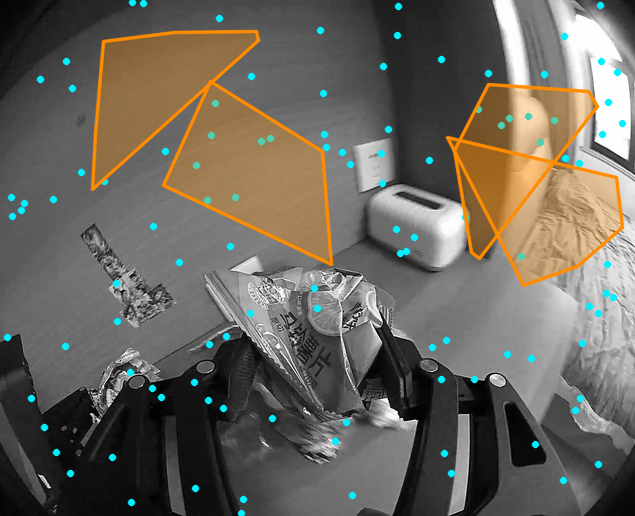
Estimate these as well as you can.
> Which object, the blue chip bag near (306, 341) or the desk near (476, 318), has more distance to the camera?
desk
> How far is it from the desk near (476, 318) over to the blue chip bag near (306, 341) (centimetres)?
31.0
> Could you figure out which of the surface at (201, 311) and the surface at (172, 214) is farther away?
surface at (201, 311)
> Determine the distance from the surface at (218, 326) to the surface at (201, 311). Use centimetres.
4.4
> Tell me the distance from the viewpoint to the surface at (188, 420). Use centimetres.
4.7
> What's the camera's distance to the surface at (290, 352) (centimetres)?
8.9
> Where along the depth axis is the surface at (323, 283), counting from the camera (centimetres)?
11.2
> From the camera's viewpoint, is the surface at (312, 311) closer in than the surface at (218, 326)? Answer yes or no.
Yes.
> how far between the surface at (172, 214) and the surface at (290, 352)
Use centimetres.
25.6
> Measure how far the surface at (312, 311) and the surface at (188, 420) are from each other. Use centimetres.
6.4
